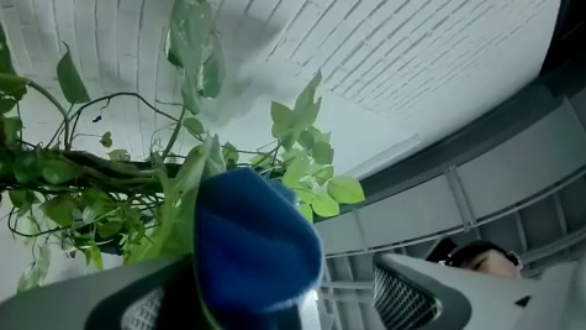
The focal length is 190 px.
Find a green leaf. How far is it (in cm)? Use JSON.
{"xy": [344, 188], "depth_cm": 71.3}
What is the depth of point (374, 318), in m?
2.39
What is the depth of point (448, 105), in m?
1.13
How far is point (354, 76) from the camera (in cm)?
74.3
